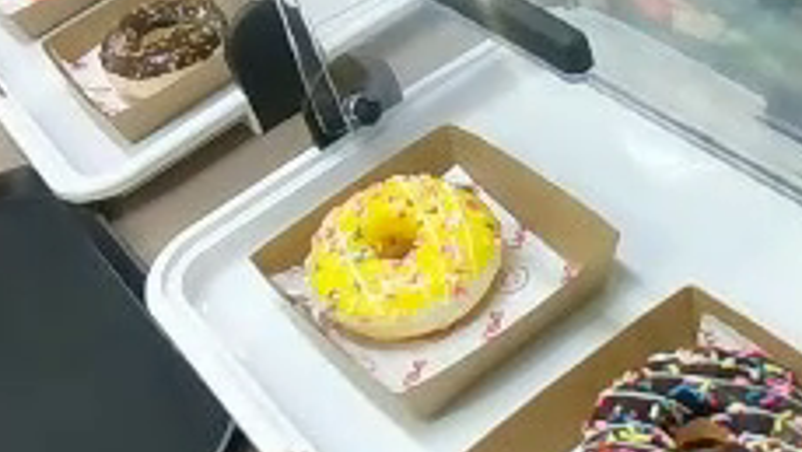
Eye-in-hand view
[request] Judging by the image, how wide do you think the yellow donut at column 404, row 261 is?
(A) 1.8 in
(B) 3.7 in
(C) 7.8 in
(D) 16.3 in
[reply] B
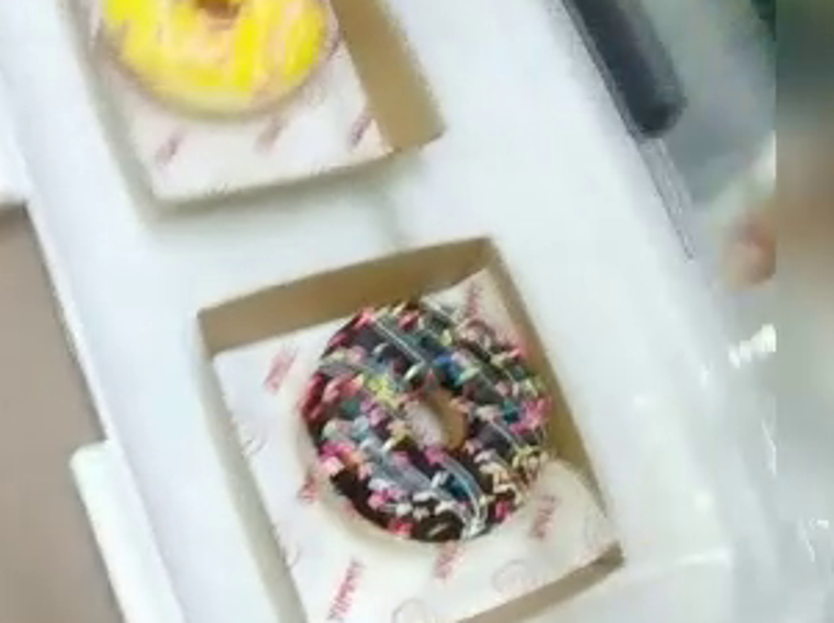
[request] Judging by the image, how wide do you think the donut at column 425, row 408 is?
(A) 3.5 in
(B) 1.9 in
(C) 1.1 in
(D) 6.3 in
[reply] A
